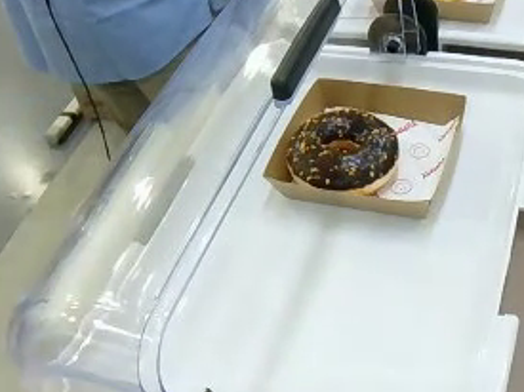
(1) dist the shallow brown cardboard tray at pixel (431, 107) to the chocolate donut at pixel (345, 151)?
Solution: 9.6 cm.
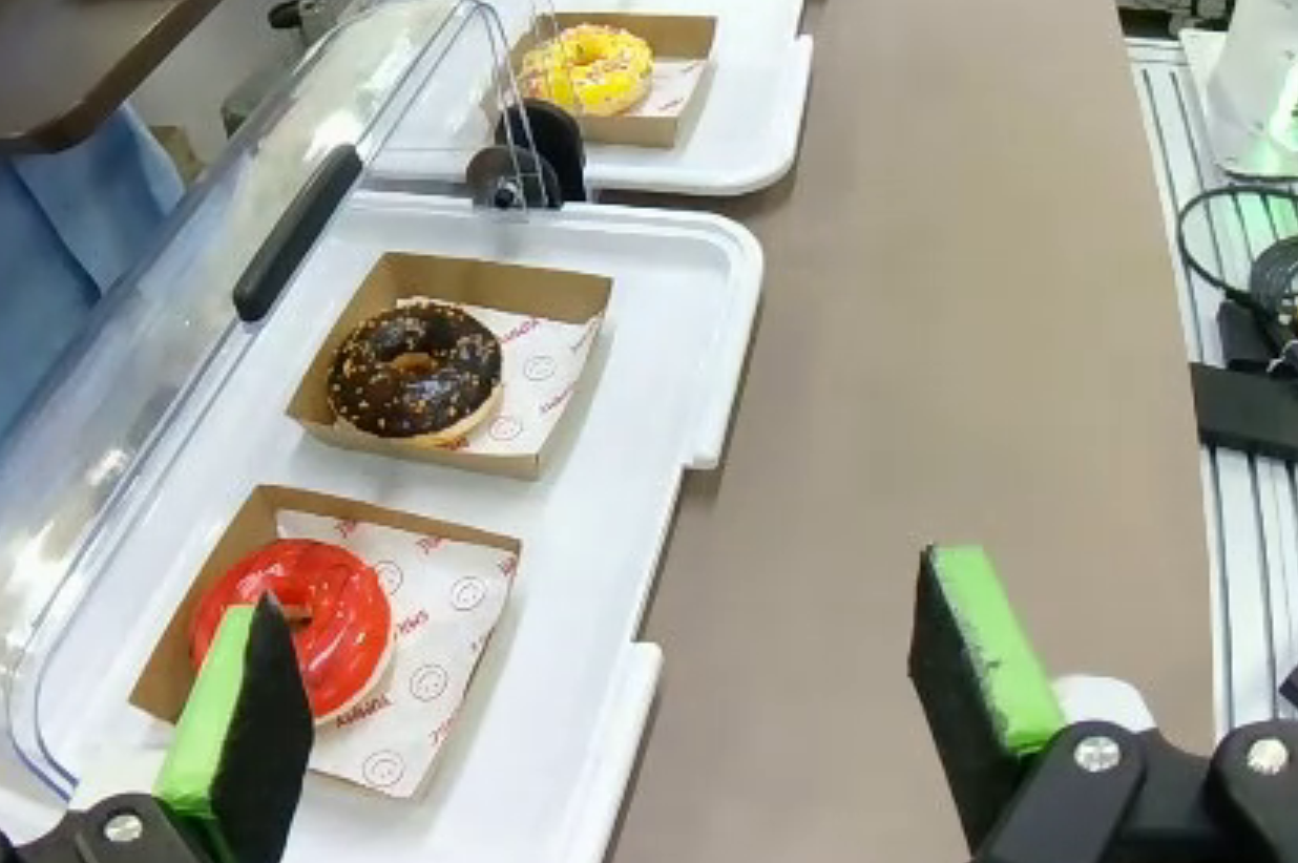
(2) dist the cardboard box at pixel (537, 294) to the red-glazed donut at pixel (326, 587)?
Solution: 21.7 cm.
